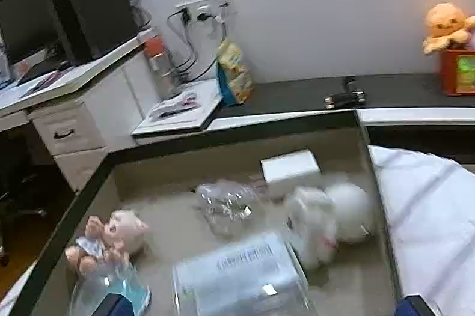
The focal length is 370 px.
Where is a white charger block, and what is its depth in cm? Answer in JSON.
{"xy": [290, 170], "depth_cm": 34.1}
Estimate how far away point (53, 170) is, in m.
2.205
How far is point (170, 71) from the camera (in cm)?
141.9
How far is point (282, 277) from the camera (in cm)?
23.6
